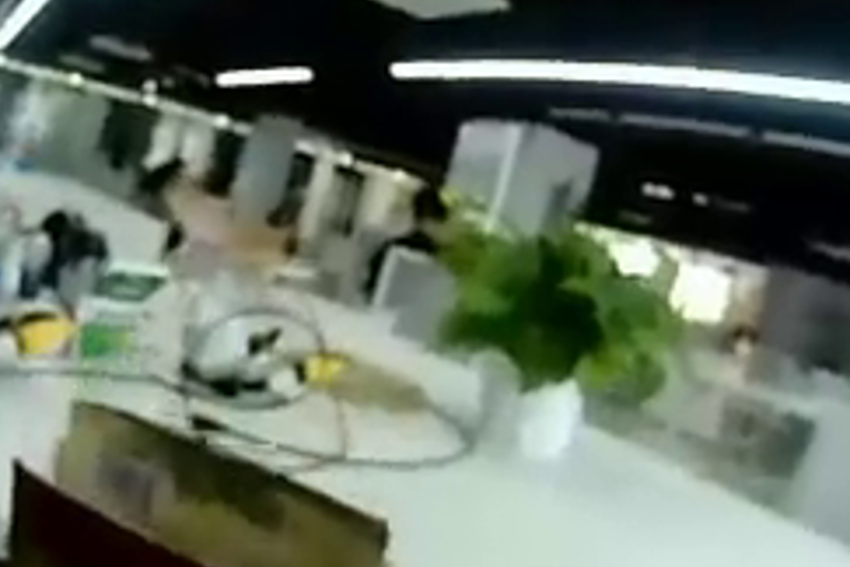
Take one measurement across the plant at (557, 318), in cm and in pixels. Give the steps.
Real size: about 20.0 cm
Edge pixels: (549, 383), (569, 230)
Apparent size = sqrt((569 - 549)^2 + (383 - 230)^2) = 154 px
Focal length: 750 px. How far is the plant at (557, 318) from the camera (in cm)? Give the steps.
Depth = focal length * real size / apparent size = 750 * 20.0 / 154 = 97.4 cm
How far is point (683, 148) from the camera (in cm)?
561.0
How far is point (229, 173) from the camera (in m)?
5.991
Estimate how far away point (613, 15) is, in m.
4.076
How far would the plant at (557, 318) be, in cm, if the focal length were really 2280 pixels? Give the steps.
Depth = focal length * real size / apparent size = 2280 * 20.0 / 154 = 296.1 cm
